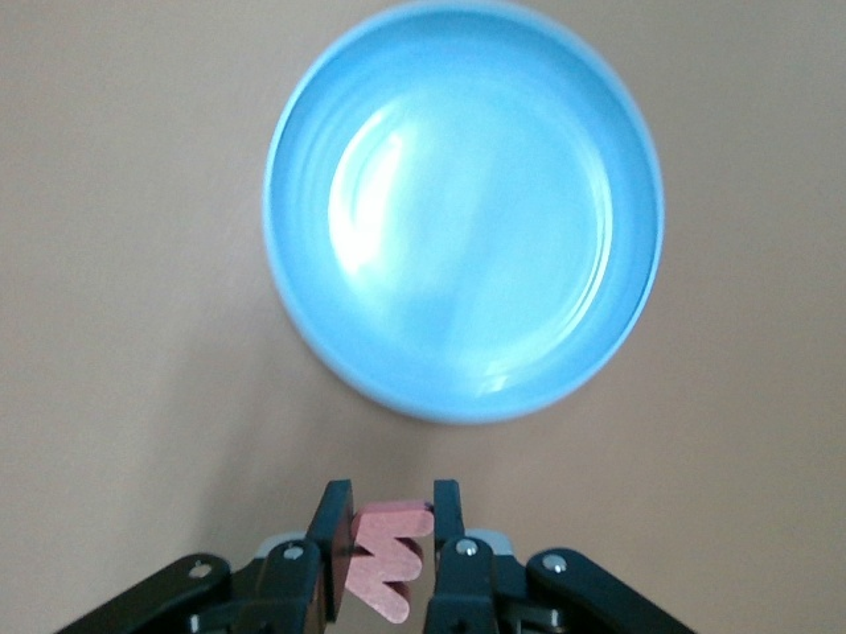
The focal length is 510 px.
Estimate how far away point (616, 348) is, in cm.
25.9
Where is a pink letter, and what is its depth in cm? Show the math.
Pixel: (384, 560)
Endpoints: (369, 605), (400, 500)
Size in the image = √((400 - 369)² + (605 - 500)²) = 109 px
Actual size ≈ 3.4 cm
Distance = focal length · actual size / size in the image = 510 · 3.4 / 109 = 15.9 cm
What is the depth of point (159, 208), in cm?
23.8
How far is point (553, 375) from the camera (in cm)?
26.2
